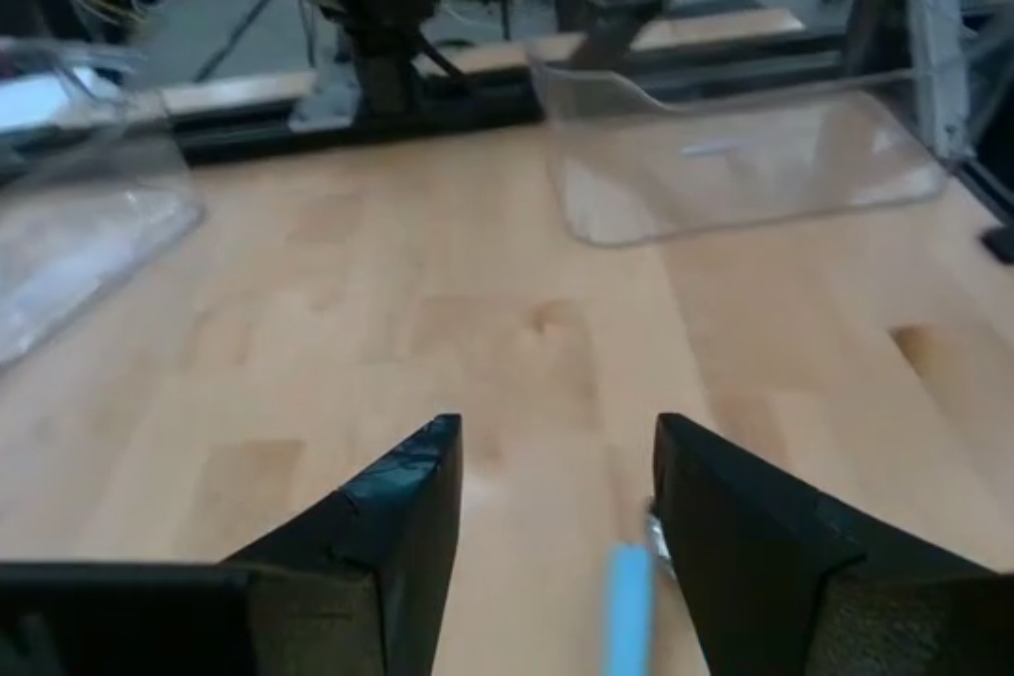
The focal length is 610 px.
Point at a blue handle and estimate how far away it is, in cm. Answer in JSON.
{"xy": [622, 605], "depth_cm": 20.7}
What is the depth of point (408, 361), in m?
0.319
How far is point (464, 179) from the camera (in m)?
0.443
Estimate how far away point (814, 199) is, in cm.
36.8
